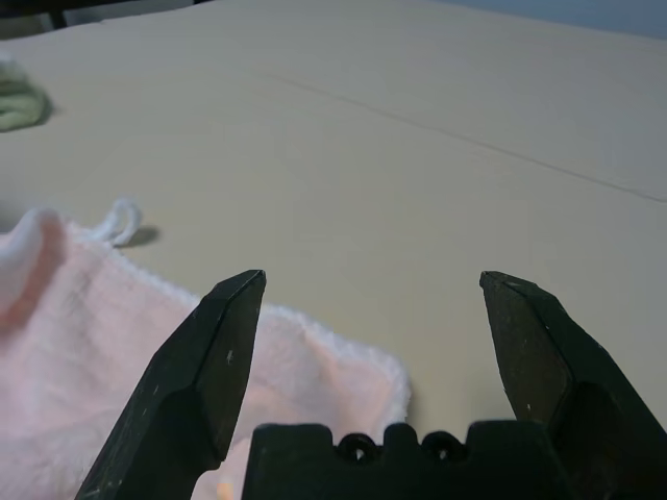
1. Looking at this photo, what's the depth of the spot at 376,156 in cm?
35
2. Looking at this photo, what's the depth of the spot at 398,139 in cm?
38
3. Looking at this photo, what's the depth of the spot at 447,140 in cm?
38
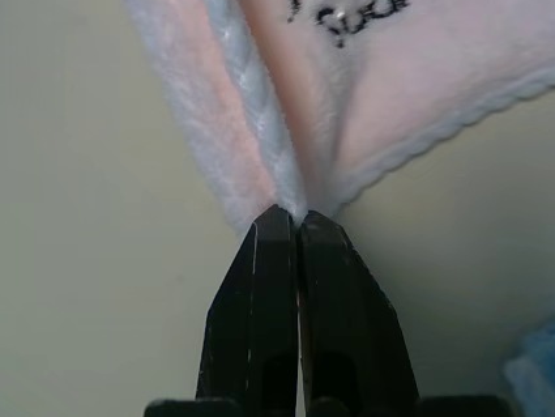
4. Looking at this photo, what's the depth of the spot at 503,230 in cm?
16
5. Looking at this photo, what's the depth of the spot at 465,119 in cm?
16
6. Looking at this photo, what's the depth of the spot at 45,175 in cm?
16
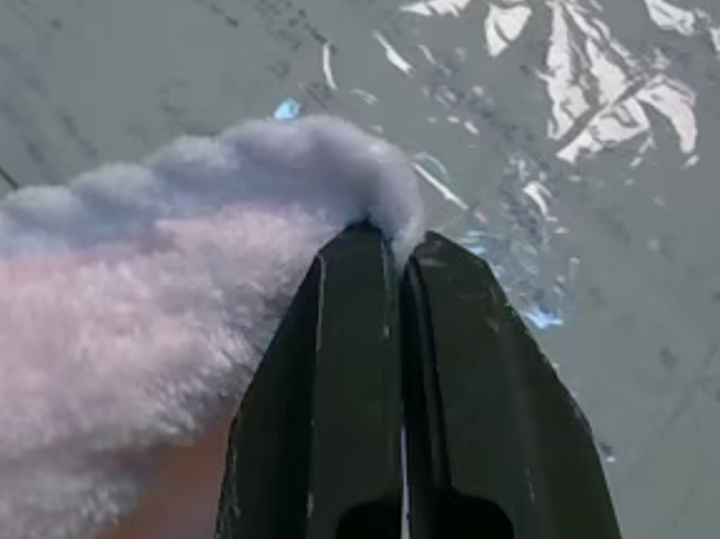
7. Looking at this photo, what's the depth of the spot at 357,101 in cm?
123
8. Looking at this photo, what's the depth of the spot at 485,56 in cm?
124
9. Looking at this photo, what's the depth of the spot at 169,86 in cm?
123
